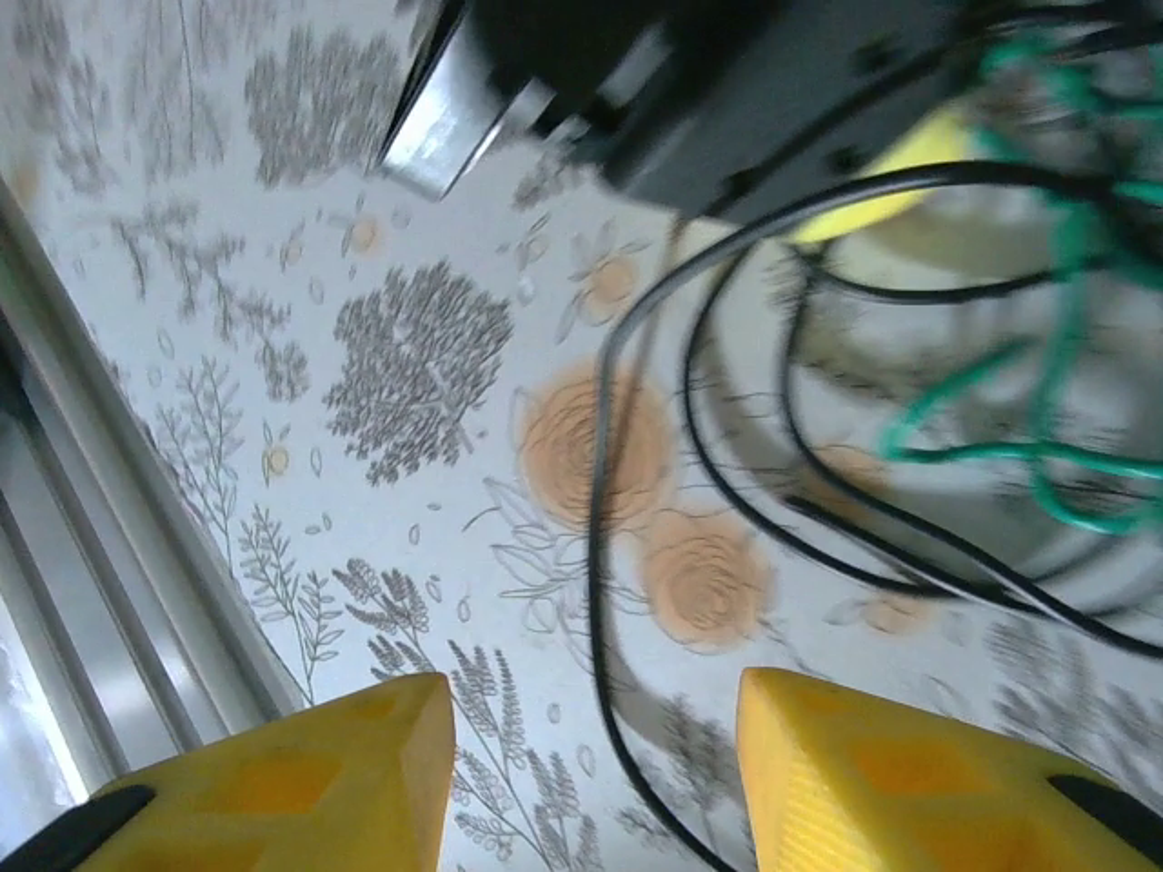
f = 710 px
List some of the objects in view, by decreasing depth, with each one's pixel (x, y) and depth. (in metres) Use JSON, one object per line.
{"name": "black cable", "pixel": [998, 289], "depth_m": 0.146}
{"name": "green cord", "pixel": [1076, 237], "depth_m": 0.142}
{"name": "black cable", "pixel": [1131, 40], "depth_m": 0.142}
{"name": "black cable", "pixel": [1094, 191], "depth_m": 0.140}
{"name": "yellow round object", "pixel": [942, 135], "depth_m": 0.117}
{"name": "black plastic device", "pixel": [731, 109], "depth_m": 0.108}

